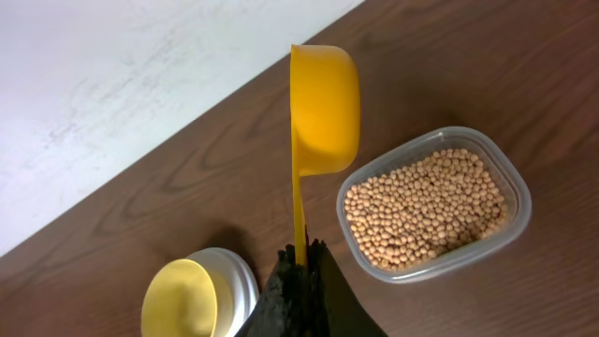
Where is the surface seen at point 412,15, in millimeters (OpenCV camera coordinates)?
(171, -224, 446)

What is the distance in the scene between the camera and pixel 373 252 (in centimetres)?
29.0

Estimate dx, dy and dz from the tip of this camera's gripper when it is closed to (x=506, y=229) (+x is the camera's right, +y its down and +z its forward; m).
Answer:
(0.174, 0.017, 0.154)

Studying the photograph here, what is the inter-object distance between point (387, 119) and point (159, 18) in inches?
13.40

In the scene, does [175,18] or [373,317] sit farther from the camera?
[175,18]

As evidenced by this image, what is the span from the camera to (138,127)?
55.8 centimetres

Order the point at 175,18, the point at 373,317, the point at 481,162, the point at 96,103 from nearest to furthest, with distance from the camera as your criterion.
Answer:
the point at 481,162 → the point at 373,317 → the point at 175,18 → the point at 96,103

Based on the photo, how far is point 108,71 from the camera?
1.483 ft

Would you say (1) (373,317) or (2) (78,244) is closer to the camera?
(1) (373,317)

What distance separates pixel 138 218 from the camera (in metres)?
0.57

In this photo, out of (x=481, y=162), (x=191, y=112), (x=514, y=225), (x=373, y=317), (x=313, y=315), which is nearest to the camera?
(x=313, y=315)

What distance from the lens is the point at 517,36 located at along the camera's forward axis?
36.7 cm

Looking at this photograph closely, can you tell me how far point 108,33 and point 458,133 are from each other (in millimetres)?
453

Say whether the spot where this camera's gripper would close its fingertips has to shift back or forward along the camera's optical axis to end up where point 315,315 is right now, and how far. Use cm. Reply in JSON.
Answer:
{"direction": "back", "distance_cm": 2.9}

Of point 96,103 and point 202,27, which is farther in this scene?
point 96,103

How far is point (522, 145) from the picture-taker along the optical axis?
0.32 metres

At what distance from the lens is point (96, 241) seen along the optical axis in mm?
601

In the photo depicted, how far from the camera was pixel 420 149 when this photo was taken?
30.7 centimetres

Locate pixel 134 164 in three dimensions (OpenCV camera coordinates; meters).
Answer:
(-0.339, -0.006, 0.632)

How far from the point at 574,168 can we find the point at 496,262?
0.12 metres

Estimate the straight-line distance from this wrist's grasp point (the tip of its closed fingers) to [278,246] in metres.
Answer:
0.33

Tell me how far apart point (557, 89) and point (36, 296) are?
3.142 ft

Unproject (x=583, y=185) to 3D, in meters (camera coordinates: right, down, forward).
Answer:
(0.276, 0.018, 0.290)

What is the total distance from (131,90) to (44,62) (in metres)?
0.11

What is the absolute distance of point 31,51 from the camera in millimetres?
397

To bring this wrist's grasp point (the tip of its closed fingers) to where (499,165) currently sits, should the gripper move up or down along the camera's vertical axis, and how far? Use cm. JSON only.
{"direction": "up", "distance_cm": 3.6}
